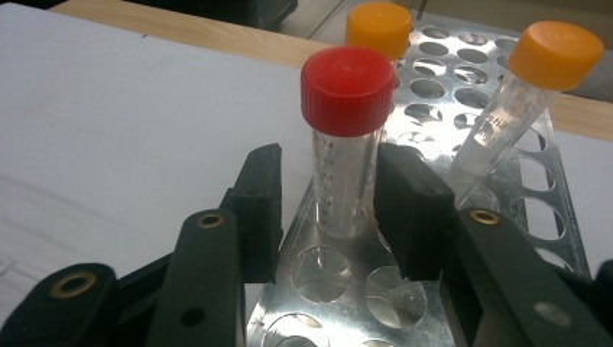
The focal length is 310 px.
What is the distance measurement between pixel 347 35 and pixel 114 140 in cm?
20.8

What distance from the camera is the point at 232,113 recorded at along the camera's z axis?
264mm

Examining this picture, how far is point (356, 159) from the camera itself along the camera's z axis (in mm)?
73

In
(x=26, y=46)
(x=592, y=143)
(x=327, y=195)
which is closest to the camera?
(x=327, y=195)

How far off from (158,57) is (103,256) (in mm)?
220

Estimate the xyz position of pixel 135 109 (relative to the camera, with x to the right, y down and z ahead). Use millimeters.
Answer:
(-143, -55, 263)

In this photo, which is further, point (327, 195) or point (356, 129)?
point (327, 195)

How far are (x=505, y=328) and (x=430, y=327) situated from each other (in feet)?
0.161

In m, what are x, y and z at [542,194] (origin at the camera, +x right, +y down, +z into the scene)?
(0.094, 0.008, 0.124)

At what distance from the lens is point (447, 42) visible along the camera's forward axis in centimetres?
20.3

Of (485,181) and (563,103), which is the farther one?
(563,103)

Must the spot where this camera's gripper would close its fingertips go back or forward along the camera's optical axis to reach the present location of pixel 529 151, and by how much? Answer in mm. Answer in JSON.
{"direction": "forward", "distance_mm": 28}

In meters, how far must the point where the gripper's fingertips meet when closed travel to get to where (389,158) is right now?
0.033

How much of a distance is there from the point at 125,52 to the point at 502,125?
1.139ft

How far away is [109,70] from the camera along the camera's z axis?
0.298 metres

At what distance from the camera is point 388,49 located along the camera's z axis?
98 mm

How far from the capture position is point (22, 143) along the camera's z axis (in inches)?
9.11

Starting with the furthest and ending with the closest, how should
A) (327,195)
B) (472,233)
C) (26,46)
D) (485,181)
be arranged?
(26,46), (485,181), (327,195), (472,233)

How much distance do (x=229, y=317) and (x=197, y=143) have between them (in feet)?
0.680

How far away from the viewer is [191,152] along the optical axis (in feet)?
0.763

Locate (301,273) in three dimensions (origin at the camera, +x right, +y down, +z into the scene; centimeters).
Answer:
(-0.1, 3.2, 10.1)

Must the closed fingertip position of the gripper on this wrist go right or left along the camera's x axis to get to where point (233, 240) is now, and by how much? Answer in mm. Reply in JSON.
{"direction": "left", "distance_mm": 24}

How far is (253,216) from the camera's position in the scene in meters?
0.076

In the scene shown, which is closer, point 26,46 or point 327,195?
point 327,195

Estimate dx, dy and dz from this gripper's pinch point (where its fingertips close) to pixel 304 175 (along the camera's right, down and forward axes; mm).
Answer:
(-10, -7, 110)

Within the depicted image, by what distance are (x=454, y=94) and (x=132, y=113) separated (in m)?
0.242

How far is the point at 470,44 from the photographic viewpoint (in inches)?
7.98
